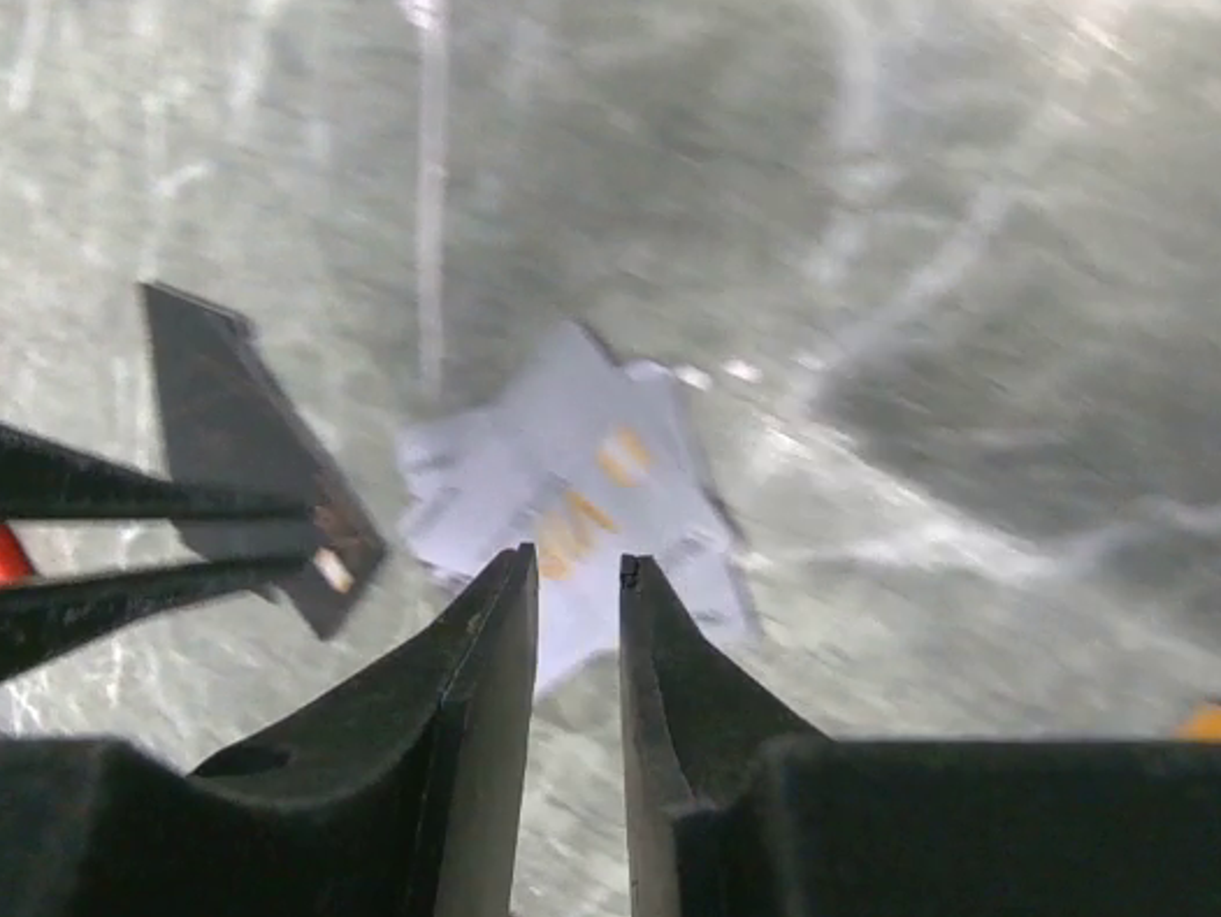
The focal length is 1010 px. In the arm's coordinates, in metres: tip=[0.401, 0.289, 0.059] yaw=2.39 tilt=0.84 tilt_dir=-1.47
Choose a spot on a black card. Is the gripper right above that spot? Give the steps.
Black card: pixel (242, 444)
Where the gripper would land: (744, 482)
Error right in the image ≈ -0.164 m
Error up in the image ≈ -0.030 m (as if seen from straight overhead; perspective puts the point's pixel above the landing spot)
Image right, in the arm's axes = (cos(yaw), sin(yaw)) = (cos(2.39), sin(2.39)) = (-0.731, 0.683)
Image up, in the arm's axes = (-sin(yaw), cos(yaw)) = (-0.683, -0.731)
Move = error right × image right + error up × image up = -0.164 × (-0.731, 0.683) + (-0.030) × (-0.683, -0.731) = (0.140, -0.090) m
New position = tip + move = (0.401, 0.289) + (0.140, -0.090) = (0.541, 0.199) m
Length of the move = √(0.140² + (-0.090)²) = 0.166 m
Lined up (within 0.02 m)? 0.166 ≥ 0.02, so no
